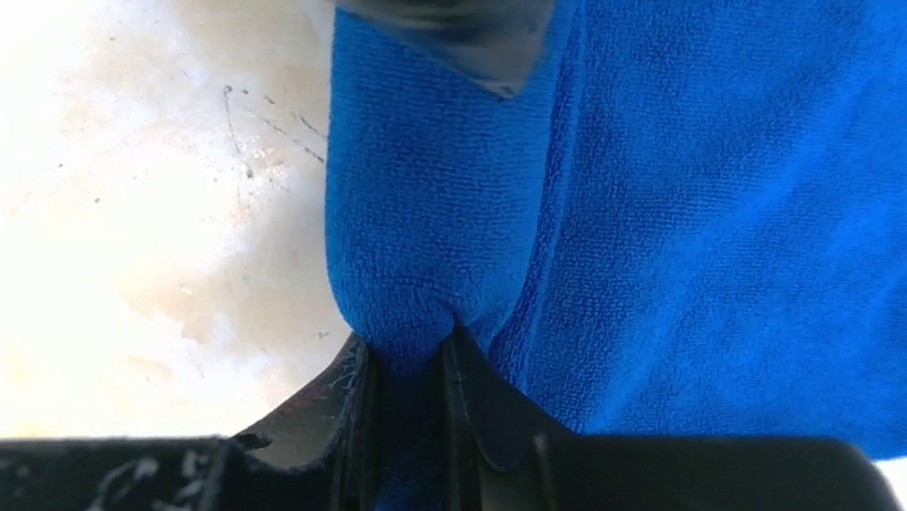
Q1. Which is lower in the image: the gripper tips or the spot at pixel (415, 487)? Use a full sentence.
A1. The spot at pixel (415, 487) is lower in the image.

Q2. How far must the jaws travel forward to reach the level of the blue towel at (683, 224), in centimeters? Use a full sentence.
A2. The forward offset of the blue towel at (683, 224) from the gripper's fingertips along the tool axis is 2.0 centimeters.

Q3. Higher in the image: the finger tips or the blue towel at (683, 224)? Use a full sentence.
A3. The blue towel at (683, 224) is higher in the image.

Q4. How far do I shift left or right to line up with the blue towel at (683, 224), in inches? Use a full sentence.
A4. The horizontal offset in the image from the tool tip to the blue towel at (683, 224) is 2.8 inches to the right.

